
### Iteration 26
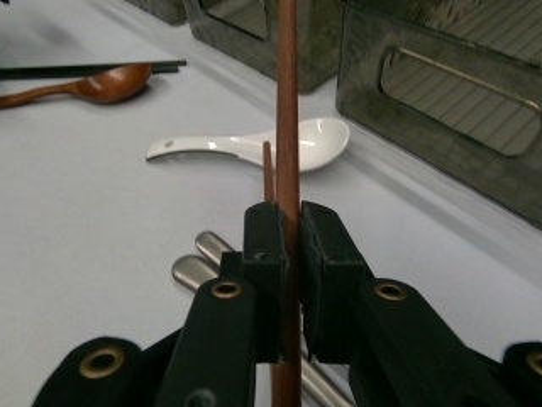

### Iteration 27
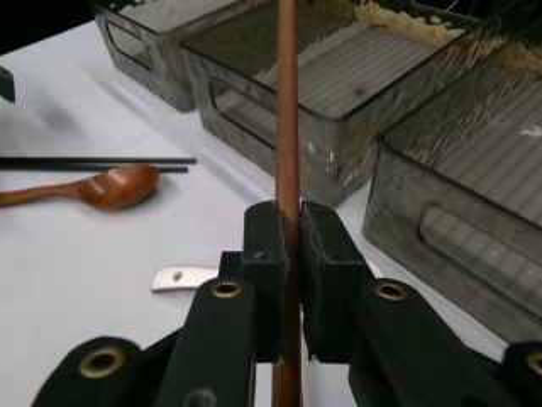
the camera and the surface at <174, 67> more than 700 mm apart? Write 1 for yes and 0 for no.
0
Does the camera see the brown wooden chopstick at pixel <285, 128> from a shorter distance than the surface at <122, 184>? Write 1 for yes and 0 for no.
1
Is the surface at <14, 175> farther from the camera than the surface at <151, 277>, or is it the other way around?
the surface at <14, 175>
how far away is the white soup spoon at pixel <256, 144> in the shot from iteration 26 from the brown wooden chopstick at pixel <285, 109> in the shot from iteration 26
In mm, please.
113 mm
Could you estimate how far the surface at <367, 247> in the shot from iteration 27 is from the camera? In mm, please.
232 mm
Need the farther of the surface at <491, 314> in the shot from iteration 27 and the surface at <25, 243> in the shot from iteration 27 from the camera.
the surface at <25, 243> in the shot from iteration 27
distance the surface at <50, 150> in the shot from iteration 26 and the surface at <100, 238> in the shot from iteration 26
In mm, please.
102 mm
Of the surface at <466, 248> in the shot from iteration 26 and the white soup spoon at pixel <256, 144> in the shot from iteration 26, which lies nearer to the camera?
the surface at <466, 248> in the shot from iteration 26
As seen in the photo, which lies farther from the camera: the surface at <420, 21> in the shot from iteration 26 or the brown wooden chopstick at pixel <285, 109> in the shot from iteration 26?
the surface at <420, 21> in the shot from iteration 26
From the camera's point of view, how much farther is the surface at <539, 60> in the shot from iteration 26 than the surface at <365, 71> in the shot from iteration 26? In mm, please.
56 mm
